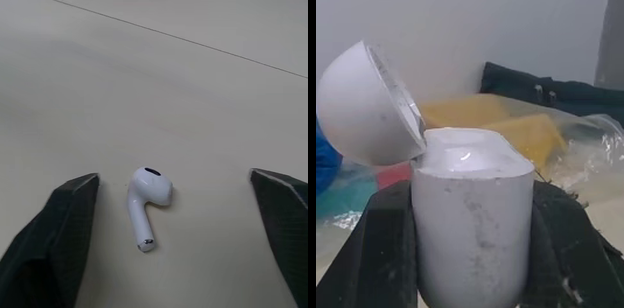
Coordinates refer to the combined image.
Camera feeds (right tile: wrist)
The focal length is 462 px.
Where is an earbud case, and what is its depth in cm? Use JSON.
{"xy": [471, 234], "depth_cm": 7.2}
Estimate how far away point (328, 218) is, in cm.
41.9
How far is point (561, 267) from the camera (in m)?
0.065
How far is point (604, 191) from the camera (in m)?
0.534
